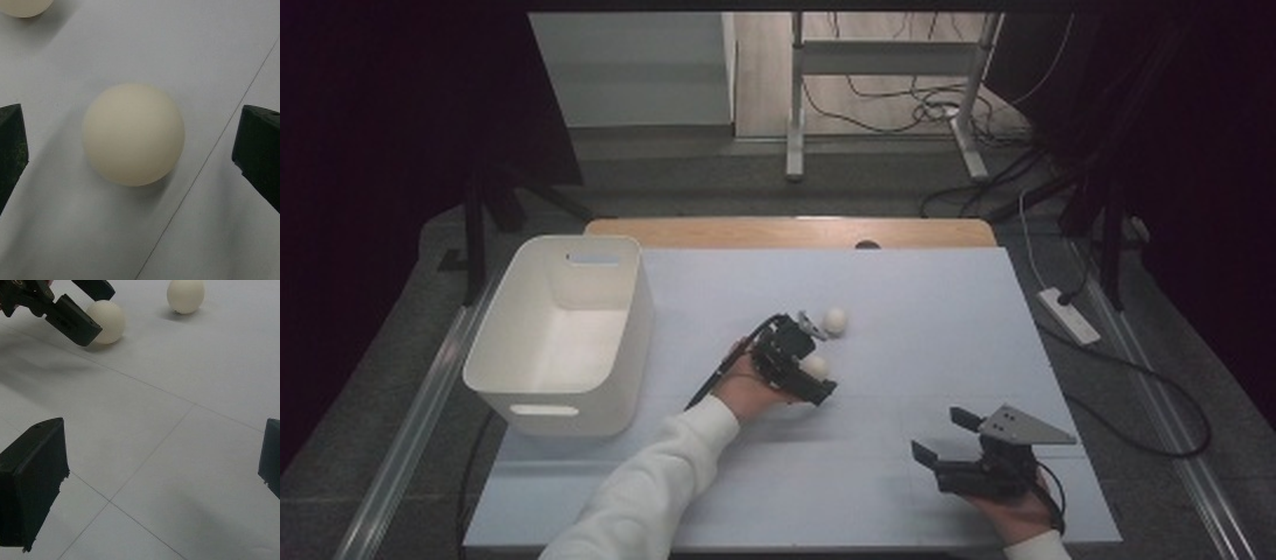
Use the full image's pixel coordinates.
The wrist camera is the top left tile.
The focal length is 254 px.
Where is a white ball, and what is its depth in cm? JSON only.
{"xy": [133, 134], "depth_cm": 8.4}
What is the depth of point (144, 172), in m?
0.091
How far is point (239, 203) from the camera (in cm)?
11.6
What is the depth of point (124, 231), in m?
0.111
